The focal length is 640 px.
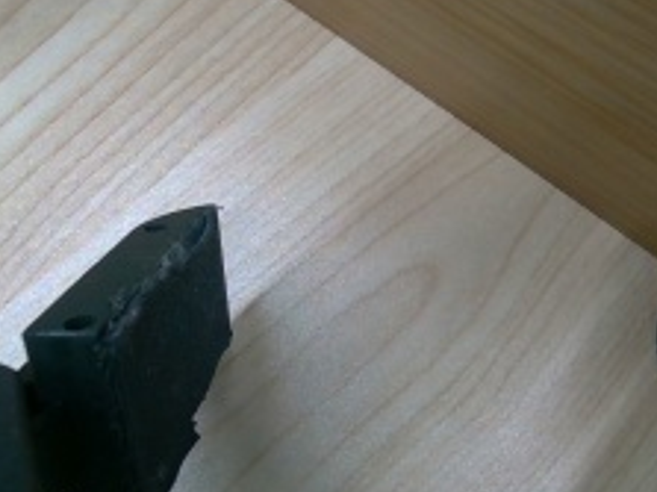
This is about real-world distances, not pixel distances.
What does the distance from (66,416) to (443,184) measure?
0.072 metres

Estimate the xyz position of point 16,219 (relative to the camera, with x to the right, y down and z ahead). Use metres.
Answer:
(-0.054, -0.004, 0.118)

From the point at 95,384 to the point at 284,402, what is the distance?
40 mm

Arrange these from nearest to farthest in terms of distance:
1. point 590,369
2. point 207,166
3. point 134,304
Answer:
point 134,304
point 590,369
point 207,166

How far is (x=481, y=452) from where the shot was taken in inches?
3.62

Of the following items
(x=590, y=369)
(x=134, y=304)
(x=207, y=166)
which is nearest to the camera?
(x=134, y=304)

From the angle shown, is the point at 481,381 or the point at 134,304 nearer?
the point at 134,304

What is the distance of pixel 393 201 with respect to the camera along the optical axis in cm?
11.2

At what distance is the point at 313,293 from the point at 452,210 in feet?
0.092

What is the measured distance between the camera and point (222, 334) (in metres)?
0.098

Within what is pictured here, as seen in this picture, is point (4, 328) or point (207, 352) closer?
point (207, 352)

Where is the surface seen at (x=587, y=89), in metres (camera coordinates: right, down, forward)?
(0.038, -0.023, 0.089)

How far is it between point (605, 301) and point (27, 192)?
0.334 ft

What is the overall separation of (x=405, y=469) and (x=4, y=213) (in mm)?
82

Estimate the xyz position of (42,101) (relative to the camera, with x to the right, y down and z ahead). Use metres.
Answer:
(-0.054, -0.027, 0.130)

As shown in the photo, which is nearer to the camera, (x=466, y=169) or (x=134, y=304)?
(x=134, y=304)

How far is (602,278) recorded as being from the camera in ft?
0.335

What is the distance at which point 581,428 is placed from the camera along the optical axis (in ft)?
0.301

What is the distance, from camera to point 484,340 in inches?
3.92

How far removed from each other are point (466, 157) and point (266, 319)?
0.046 metres

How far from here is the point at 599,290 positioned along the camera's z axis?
0.101 m

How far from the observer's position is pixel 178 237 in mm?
83

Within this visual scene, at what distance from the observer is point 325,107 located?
0.123 metres
